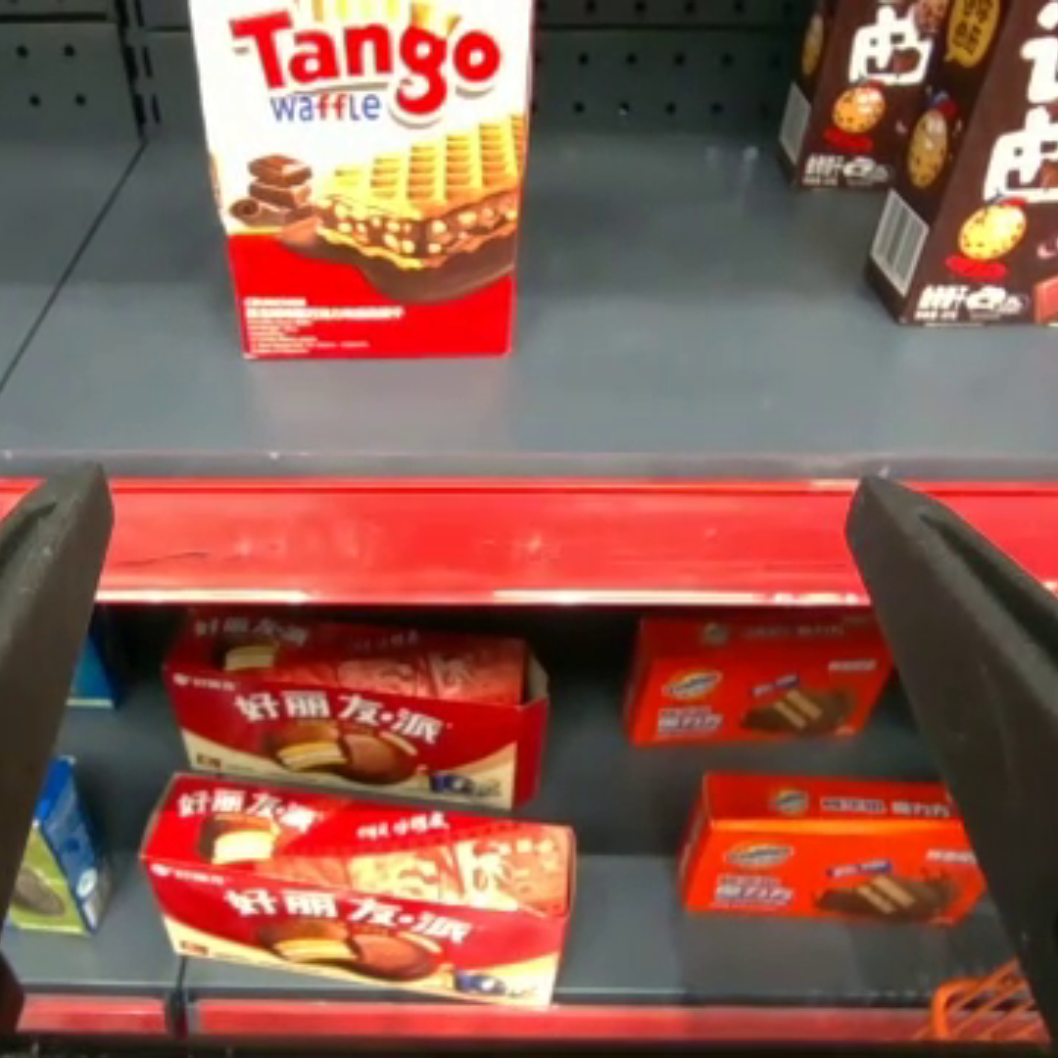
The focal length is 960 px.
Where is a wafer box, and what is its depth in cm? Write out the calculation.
Position in the image: (374, 177)
Endpoints: (213, 179), (524, 179)
Size in the image = 524 − 213 = 311 px
True size ≈ 9.8 cm
Distance = focal length × true size ÷ size in the image = 960 × 9.8 ÷ 311 = 30.3 cm
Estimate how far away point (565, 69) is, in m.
0.478
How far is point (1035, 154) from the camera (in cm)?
31.5
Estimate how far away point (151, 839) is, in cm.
53.2
